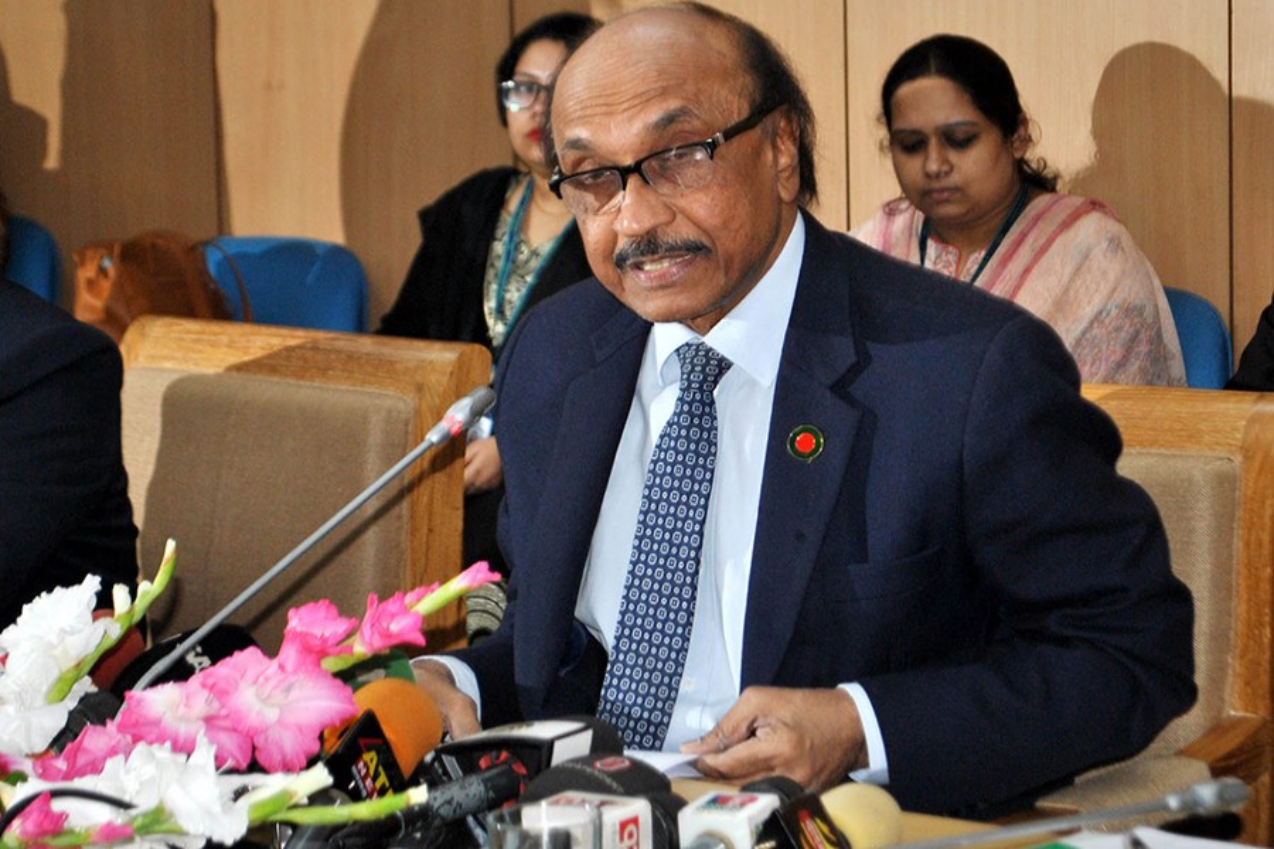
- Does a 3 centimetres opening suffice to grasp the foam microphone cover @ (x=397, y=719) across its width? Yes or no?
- no
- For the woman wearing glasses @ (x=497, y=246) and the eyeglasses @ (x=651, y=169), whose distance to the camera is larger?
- The farther one is the woman wearing glasses.
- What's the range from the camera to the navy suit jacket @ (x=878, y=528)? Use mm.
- Roughly 1983 millimetres.
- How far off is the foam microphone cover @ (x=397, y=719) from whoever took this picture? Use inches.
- Looks like 65.7 inches.
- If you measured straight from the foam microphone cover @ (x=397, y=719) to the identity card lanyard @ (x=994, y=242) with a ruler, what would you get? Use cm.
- Straight line: 216.7 centimetres.
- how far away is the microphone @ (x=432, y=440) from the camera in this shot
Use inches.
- Maybe 70.6 inches.
